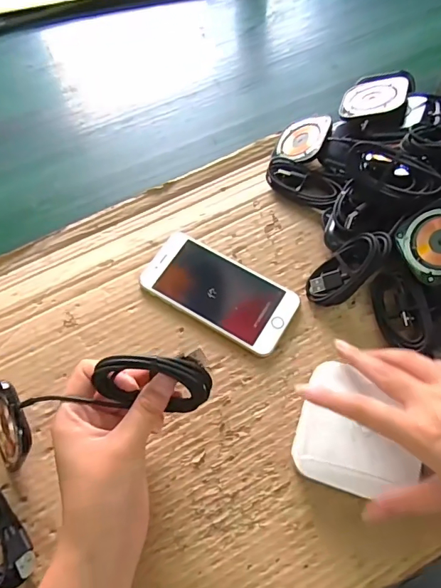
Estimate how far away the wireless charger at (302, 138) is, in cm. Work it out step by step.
Edge pixels: (273, 154), (331, 118)
Real span across the line of sight ≈ 7.1 cm
Span in the image = √((331 − 273)² + (154 − 118)²) = 68 px
Focal length ≈ 450 px
Depth = focal length × real span / span in the image = 450 × 7.1 / 68 = 47.0 cm
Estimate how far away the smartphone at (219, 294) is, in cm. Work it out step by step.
Edge pixels: (155, 255), (286, 329)
Real span across the line of sight ≈ 13.5 cm
Span in the image = √((286 − 155)² + (329 − 255)²) = 150 px
Depth = focal length × real span / span in the image = 450 × 13.5 / 150 = 40.5 cm
